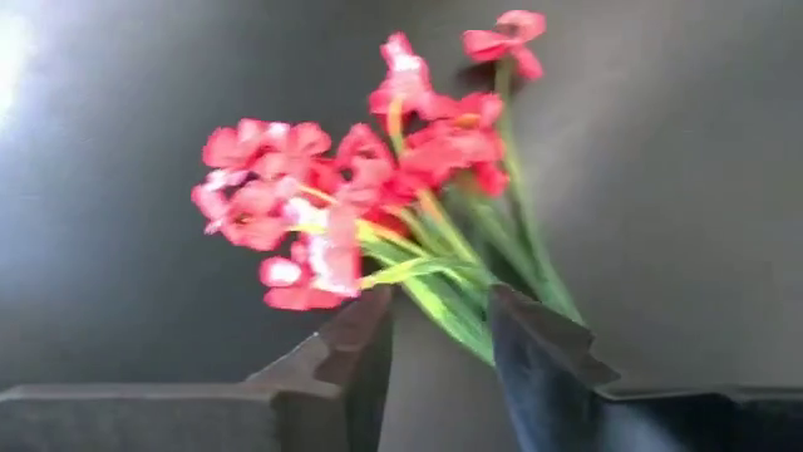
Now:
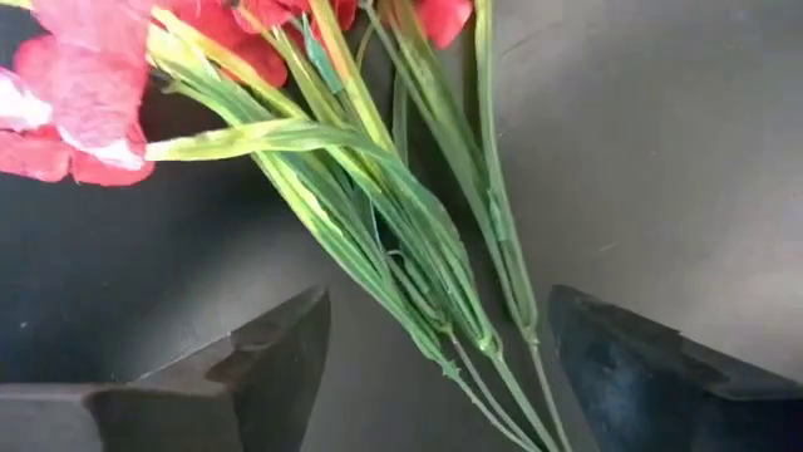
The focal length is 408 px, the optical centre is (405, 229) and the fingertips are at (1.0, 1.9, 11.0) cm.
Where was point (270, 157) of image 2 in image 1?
[404, 280]
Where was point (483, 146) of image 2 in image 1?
[533, 250]
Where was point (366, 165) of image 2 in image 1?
[466, 274]
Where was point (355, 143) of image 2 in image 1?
[457, 264]
